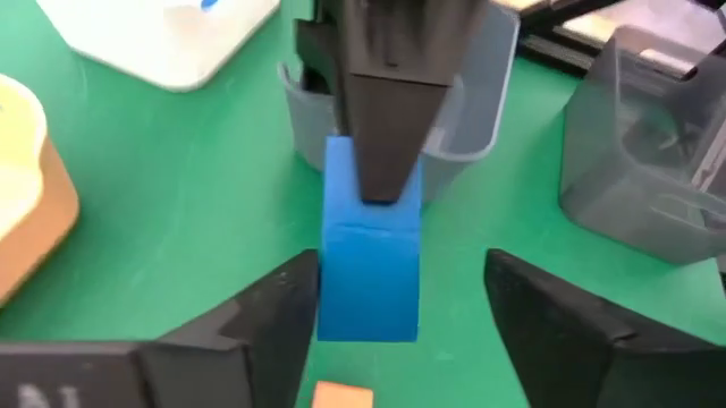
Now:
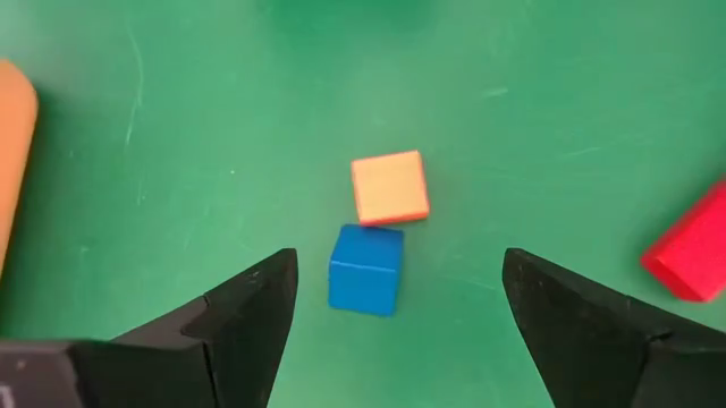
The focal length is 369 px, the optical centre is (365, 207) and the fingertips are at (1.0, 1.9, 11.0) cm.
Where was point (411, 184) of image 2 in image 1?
[363, 405]
